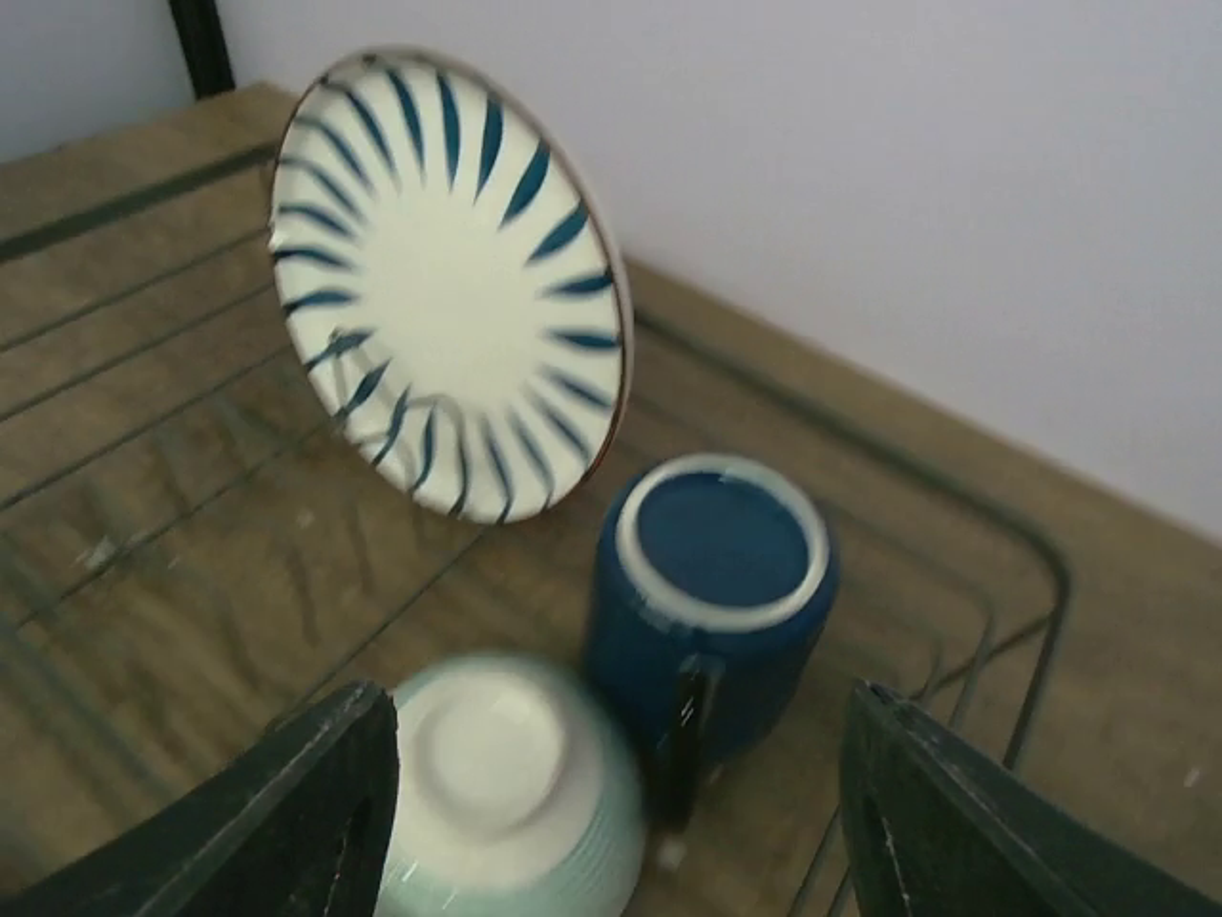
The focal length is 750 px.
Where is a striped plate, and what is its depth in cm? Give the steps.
Pixel: (451, 285)
Endpoints: (338, 64), (557, 501)
Size in pixels = sqrt((557 - 338)**2 + (501 - 64)**2) = 489 px
Physical size ~ 19.9 cm
Depth = focal length * physical size / size in pixels = 750 * 19.9 / 489 = 30.5 cm
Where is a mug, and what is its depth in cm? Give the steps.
Pixel: (715, 564)
Endpoints: (638, 743), (763, 464)
Size in pixels = sqrt((763 - 638)**2 + (743 - 464)**2) = 306 px
Physical size ~ 11.0 cm
Depth = focal length * physical size / size in pixels = 750 * 11.0 / 306 = 27.0 cm
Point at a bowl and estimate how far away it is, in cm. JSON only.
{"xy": [520, 816], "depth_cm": 21.5}
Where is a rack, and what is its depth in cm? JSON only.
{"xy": [210, 564], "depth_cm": 33.9}
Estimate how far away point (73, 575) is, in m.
0.327
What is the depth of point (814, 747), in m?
0.317
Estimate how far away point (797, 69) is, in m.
0.413
